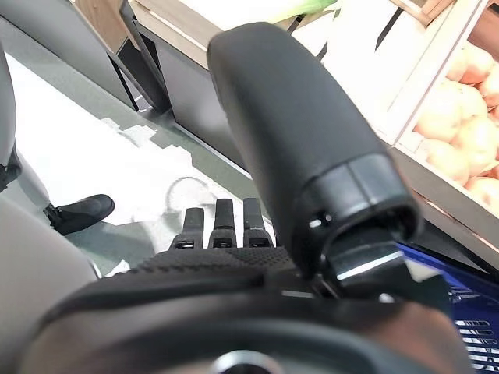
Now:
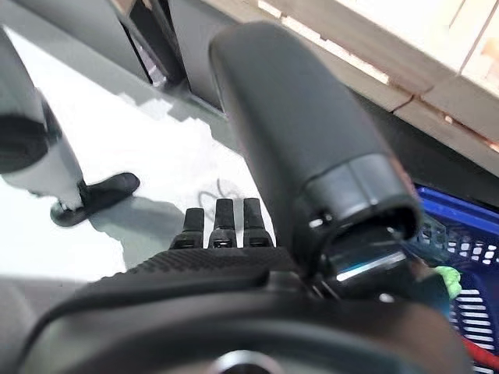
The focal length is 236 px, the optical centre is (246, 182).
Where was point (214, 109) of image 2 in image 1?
[197, 138]
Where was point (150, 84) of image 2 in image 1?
[136, 111]
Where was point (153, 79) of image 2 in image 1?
[138, 107]
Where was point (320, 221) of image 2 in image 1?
on the gripper
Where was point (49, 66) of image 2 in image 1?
[35, 87]
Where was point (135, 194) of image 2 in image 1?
[109, 219]
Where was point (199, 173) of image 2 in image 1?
[176, 200]
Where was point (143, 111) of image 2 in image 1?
[126, 136]
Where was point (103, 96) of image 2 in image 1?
[87, 119]
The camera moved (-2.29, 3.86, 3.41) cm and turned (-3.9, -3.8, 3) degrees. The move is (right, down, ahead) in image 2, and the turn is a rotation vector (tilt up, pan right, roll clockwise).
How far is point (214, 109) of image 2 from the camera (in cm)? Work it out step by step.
Match in image 1: (197, 138)
Lens distortion: small
Corrected for the turn = (197, 138) rotated by (3.9, 3.8, -3) degrees = (210, 124)
Disparity in y = 124 - 109 = 15 px
Pixels from centre = 124 - 182 = -58 px
Depth = (focal length · move down - pixels from centre · move ahead) / disparity = (236 · 3.86 - (-58) · 3.41) / 15 = (910.96 - (-197.78)) / 15 = 1108.74 / 15 = 73.9 cm
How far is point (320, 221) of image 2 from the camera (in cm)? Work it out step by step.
Match in image 1: it moves with the camera, so can't triangulate
Depth by eye ≈ 5.2 cm
